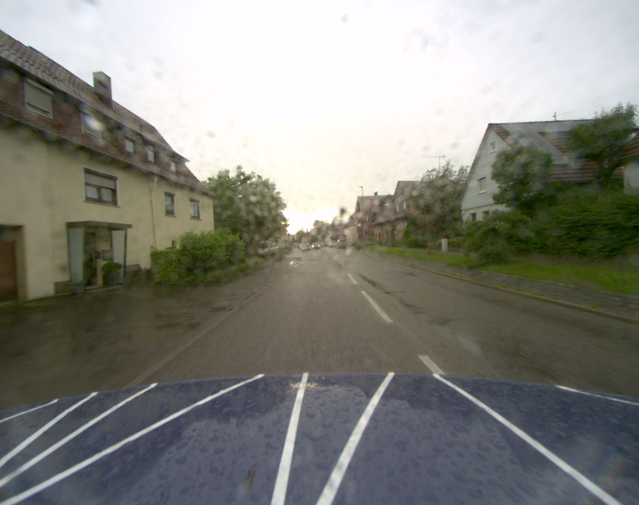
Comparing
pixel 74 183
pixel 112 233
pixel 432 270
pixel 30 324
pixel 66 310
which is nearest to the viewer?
pixel 30 324

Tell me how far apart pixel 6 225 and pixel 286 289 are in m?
8.27

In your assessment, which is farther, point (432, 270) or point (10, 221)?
point (432, 270)

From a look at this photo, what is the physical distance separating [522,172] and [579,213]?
9.60 feet

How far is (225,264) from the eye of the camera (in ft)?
41.7

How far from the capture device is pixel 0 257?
6575 millimetres

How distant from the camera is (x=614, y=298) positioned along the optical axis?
17.6 ft

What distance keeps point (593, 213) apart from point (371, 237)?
37.5m

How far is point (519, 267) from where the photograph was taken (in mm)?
9478

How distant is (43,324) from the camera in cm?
550

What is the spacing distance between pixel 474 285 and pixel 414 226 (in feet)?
80.9

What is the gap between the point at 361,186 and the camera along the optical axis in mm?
33447

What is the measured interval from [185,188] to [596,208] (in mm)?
18848

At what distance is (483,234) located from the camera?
979 cm

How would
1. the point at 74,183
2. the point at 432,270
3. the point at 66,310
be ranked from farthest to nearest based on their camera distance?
the point at 432,270 > the point at 74,183 > the point at 66,310

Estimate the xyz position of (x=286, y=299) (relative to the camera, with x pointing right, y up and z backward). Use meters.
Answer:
(-1.05, -1.41, -7.73)

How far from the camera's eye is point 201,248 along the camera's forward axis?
32.9 feet

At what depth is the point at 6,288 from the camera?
21.9 ft

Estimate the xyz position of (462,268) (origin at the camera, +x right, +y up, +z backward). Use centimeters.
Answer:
(555, -63, -1031)

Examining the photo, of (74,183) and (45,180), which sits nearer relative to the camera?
(45,180)

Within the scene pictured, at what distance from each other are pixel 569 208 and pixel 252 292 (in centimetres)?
1288

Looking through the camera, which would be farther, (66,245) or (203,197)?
(203,197)

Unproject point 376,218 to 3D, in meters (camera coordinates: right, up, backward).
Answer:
(11.43, 6.89, -52.02)
